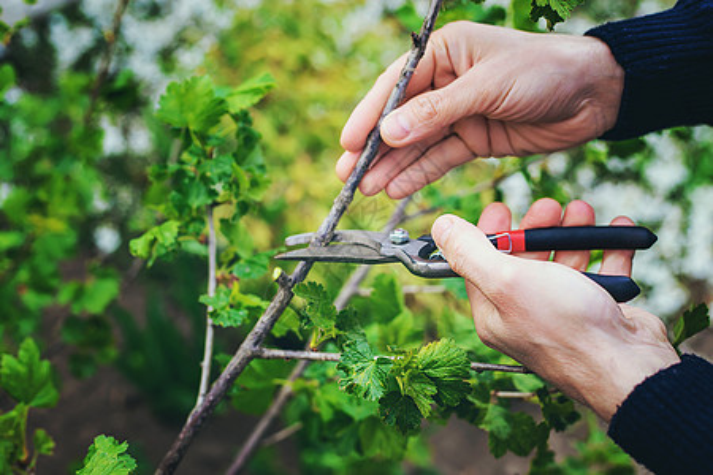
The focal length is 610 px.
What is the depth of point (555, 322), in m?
0.283
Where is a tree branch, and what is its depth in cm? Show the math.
Pixel: (209, 307)
Edge pixels: (200, 404), (211, 205)
Apparent size = √((211 - 200)² + (404 - 205)²) = 199 px
True size ≈ 11.5 cm
Depth = focal length · true size / apparent size = 610 · 11.5 / 199 = 35.3 cm
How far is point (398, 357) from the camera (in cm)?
28.6
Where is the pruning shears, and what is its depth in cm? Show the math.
Pixel: (504, 243)
Edge pixels: (279, 255), (650, 246)
Apparent size = √((650 - 279)² + (255 - 246)²) = 371 px
True size ≈ 20.5 cm
Depth = focal length · true size / apparent size = 610 · 20.5 / 371 = 33.7 cm
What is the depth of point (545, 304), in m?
0.284
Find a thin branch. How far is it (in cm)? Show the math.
Pixel: (336, 358)
Edge pixels: (254, 355), (529, 371)
Apparent size = √((529 - 254)² + (371 - 355)²) = 275 px
True size ≈ 13.5 cm
Depth = focal length · true size / apparent size = 610 · 13.5 / 275 = 29.9 cm
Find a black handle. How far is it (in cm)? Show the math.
Pixel: (588, 238)
Edge pixels: (525, 239), (655, 236)
Apparent size = √((655 - 525)² + (239 - 236)²) = 130 px
True size ≈ 7.4 cm
Depth = focal length · true size / apparent size = 610 · 7.4 / 130 = 34.7 cm
